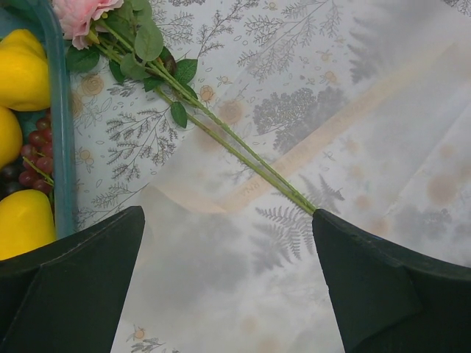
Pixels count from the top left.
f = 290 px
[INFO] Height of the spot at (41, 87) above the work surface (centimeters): 7
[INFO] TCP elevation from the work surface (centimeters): 22
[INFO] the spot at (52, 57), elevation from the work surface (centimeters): 8
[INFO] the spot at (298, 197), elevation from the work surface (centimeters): 0
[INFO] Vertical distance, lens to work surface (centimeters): 37
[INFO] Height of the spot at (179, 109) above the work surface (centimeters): 2
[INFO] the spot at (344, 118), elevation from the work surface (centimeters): 0
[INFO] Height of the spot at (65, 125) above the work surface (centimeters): 8
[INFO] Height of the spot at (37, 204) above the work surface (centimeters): 8
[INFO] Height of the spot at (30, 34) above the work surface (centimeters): 4
